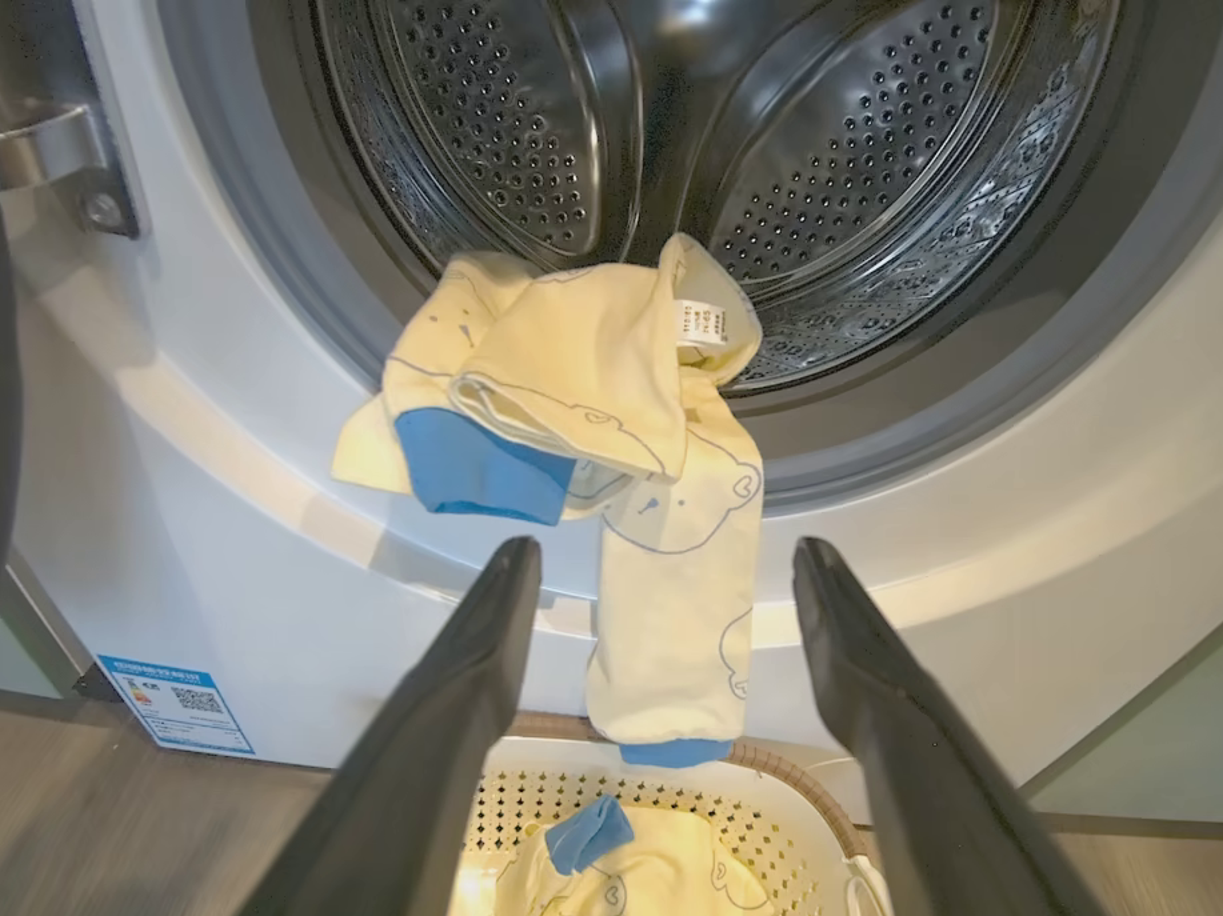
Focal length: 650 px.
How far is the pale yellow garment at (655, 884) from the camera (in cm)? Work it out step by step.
Real size ≈ 17.2 cm
Opposite edges: (498, 884), (759, 884)
Apparent size = 759 − 498 = 261 px
Depth = focal length × real size ÷ apparent size = 650 × 17.2 ÷ 261 = 42.8 cm
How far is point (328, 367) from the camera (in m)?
0.25
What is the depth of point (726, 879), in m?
0.41
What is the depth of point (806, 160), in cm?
49.1
